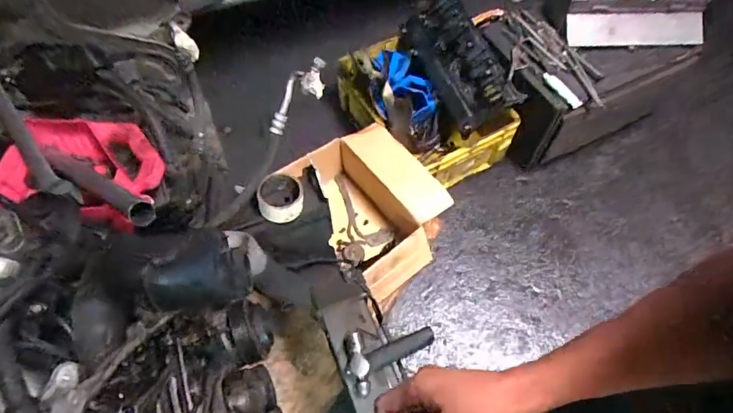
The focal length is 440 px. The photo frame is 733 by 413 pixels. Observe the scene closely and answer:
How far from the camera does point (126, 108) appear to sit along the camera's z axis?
0.84 m

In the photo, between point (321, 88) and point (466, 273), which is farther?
point (466, 273)

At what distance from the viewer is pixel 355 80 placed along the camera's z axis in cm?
144.0

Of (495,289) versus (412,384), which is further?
(495,289)

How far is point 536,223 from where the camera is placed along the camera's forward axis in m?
1.52

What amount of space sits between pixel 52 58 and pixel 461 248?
1.18 m

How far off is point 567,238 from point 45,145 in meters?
1.42

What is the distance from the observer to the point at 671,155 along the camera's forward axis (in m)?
1.53

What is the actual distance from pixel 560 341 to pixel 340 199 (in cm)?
80.6

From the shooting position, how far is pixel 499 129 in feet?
4.93

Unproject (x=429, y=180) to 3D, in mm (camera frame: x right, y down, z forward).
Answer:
(199, -81, 1412)

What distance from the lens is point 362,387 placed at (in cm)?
80.4

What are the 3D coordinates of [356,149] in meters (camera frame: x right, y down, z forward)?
(-0.031, -0.175, 1.369)

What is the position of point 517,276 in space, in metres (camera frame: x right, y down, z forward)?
(0.483, 0.222, 1.417)

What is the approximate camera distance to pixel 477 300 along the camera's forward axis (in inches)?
53.97

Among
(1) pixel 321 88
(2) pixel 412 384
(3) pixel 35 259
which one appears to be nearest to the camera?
(2) pixel 412 384

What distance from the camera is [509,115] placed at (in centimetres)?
151.9

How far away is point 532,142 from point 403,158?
0.49 m

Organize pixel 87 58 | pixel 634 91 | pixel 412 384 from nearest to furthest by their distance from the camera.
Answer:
pixel 412 384, pixel 87 58, pixel 634 91

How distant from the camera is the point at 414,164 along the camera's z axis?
1.42 meters

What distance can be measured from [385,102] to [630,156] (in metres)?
0.88

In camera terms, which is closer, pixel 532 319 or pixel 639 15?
pixel 532 319

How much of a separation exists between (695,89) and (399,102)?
1038 millimetres
